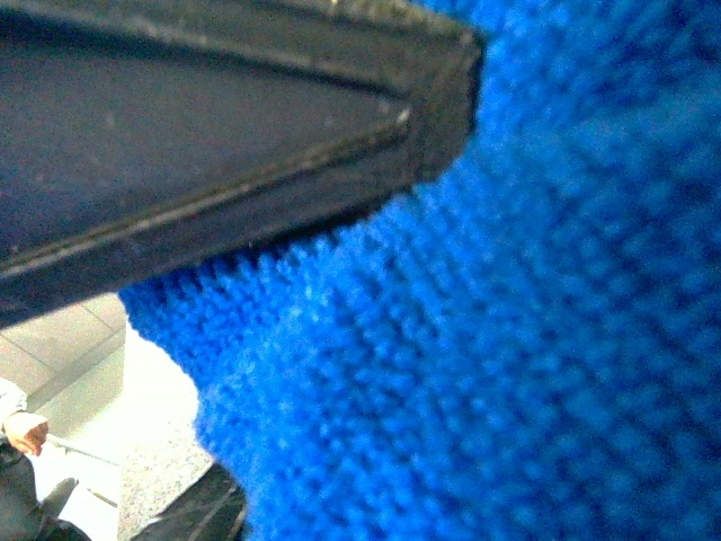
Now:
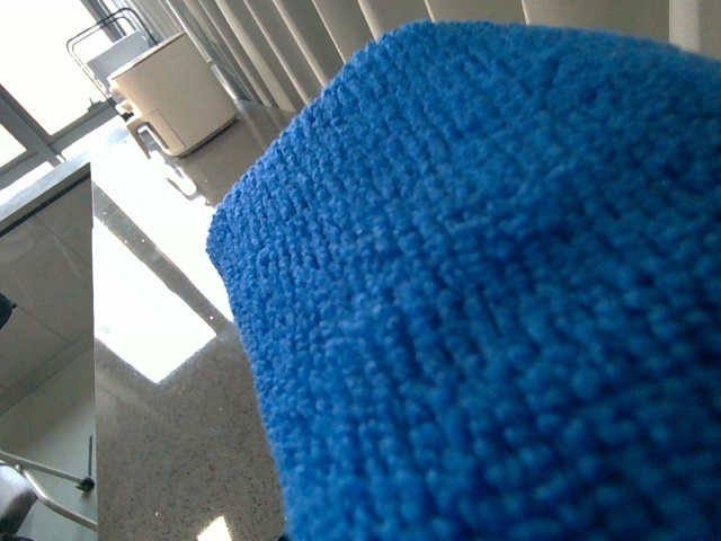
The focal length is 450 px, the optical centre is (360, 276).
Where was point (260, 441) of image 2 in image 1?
hidden
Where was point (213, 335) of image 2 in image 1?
hidden
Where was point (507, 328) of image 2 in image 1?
moved
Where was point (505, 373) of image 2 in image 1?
moved
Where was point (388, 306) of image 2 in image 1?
moved
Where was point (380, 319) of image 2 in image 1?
moved
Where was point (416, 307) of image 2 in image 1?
moved
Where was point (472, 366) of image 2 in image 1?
moved
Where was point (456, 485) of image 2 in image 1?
on the gripper
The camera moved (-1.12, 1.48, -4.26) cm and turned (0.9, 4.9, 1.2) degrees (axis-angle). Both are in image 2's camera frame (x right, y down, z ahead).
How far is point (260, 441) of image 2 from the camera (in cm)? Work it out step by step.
Same point in image 1: hidden, so can't triangulate
Depth by eye ≈ 45.6 cm
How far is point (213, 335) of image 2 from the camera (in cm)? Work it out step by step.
Same point in image 1: hidden, so can't triangulate
Depth by eye ≈ 63.7 cm
